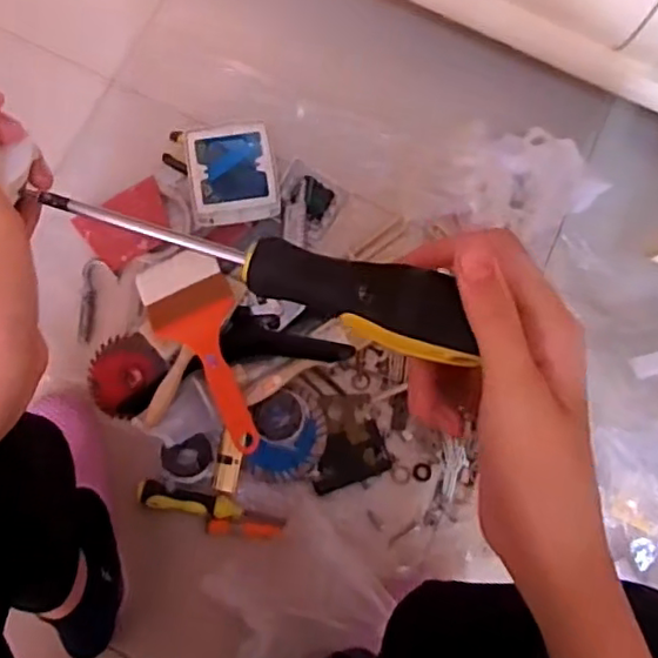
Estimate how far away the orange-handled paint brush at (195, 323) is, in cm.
79.0
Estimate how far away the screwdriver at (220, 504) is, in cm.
78.0
